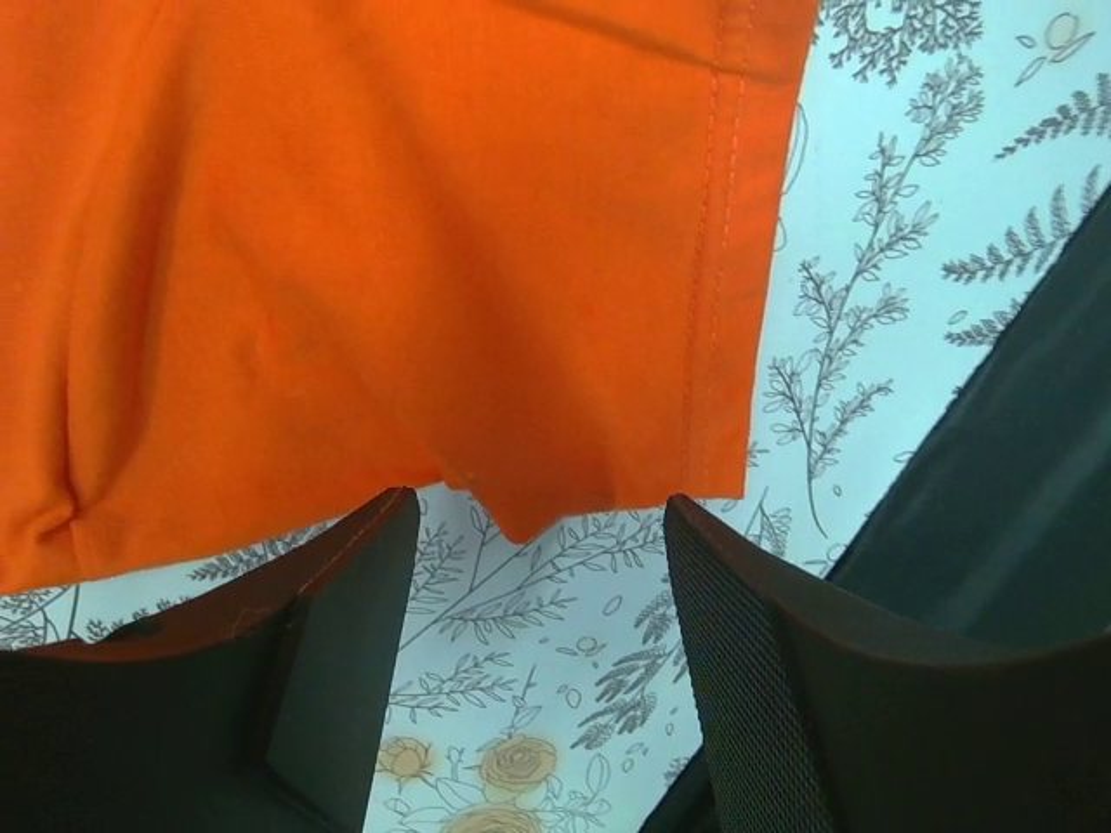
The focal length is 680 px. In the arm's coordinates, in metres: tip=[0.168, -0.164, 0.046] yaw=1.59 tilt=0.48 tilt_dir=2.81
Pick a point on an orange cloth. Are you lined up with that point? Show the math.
Orange cloth: at (337, 250)
Where the gripper would land: (517, 445)
Gap right in the image ≈ -0.039 m
Gap up in the image ≈ 0.052 m
Image right, in the arm's axes = (cos(yaw), sin(yaw)) = (cos(1.59), sin(1.59)) = (-0.019, 1.000)
Image up, in the arm's axes = (-sin(yaw), cos(yaw)) = (-1.000, -0.019)
Move = gap right * image right + gap up * image up = -0.039 * (-0.019, 1.000) + 0.052 * (-1.000, -0.019) = (-0.051, -0.040) m
Goal = tip + move = (0.168, -0.164) + (-0.051, -0.040) = (0.117, -0.204) m
Distance to move = sqrt((-0.051)^2 + (-0.040)^2) = 0.065 m
Lined up (within 0.02 m)? 0.065 >= 0.02, so no
